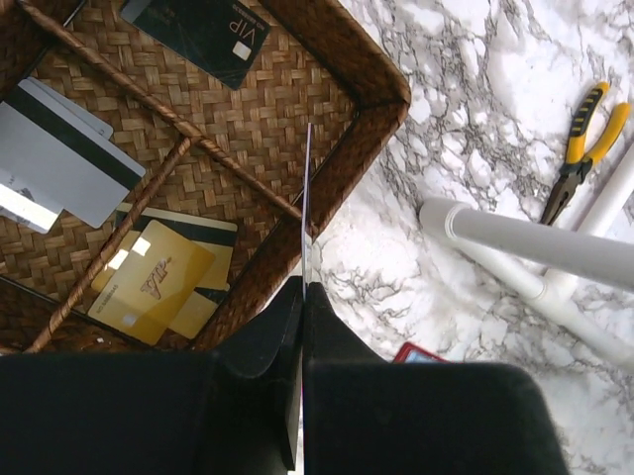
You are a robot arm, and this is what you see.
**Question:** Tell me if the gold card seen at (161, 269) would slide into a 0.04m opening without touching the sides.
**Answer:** no

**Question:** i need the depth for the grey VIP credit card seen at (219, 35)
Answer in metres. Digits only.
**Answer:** 0.267

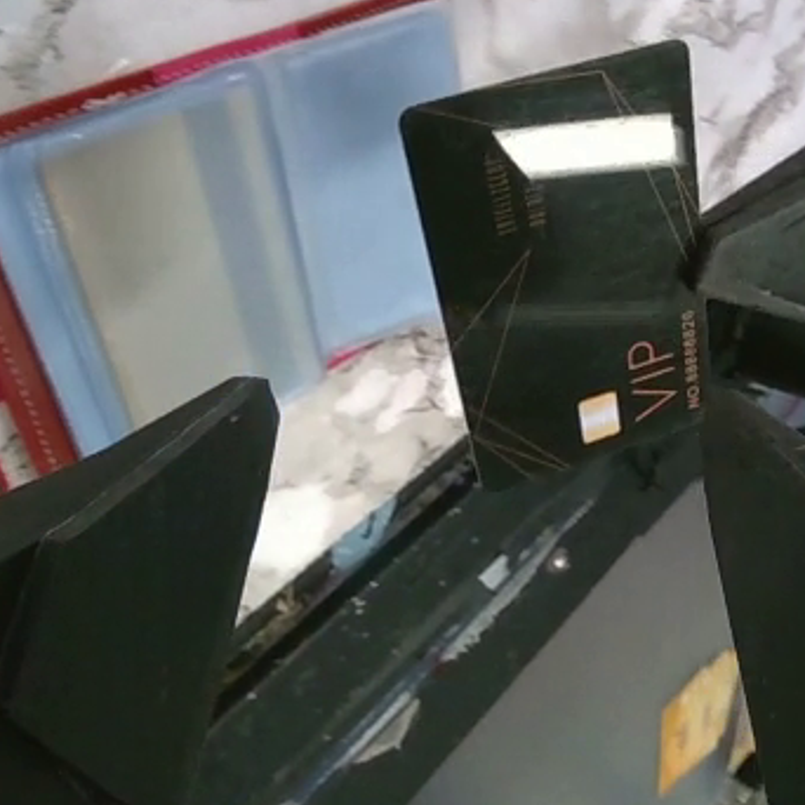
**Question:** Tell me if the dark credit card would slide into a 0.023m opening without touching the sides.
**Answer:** no

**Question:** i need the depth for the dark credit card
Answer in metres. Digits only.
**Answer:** 0.164

